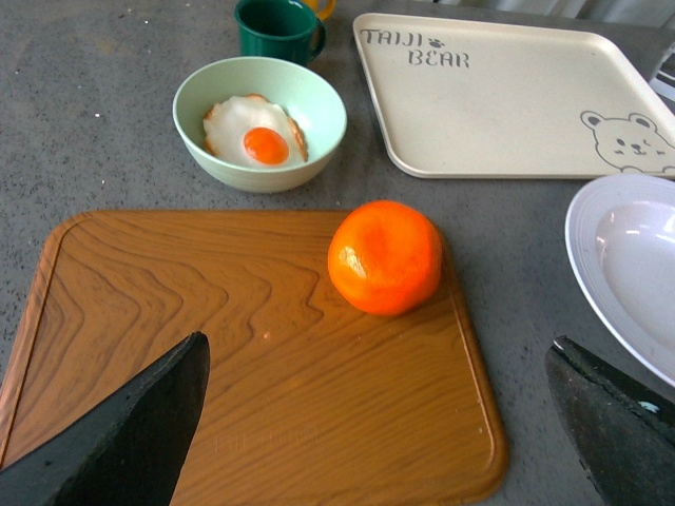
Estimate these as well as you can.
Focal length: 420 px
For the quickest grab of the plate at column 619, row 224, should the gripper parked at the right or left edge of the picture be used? Right
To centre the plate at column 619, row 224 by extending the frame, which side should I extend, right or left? Right
